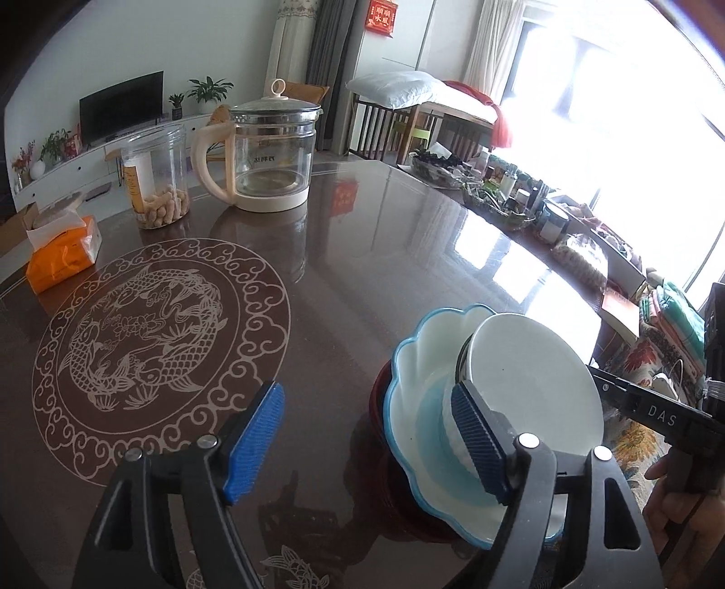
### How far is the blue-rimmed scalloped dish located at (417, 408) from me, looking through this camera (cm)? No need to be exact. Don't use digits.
Sixteen centimetres.

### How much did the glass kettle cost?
I can't tell what the glass kettle cost from a photo.

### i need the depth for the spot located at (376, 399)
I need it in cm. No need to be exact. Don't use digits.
Eighteen centimetres.

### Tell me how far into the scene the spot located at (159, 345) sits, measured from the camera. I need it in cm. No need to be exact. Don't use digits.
Twenty-two centimetres.

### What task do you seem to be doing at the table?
I seem to be handling the stacked dishes on the table, perhaps picking up or placing the white one.

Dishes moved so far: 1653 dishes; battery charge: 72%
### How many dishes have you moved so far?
1653 dishes

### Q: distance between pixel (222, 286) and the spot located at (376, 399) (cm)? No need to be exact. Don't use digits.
Twenty-two centimetres.

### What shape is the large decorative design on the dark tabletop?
The decorative design is round.

